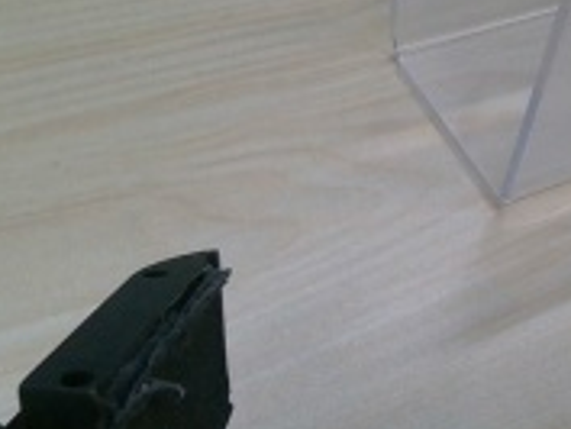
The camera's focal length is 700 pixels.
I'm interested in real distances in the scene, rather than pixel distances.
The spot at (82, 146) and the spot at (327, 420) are 0.10 m apart.
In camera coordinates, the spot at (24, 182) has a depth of 0.19 m.
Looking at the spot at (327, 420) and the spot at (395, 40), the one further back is the spot at (395, 40).
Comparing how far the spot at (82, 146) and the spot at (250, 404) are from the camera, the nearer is the spot at (250, 404).
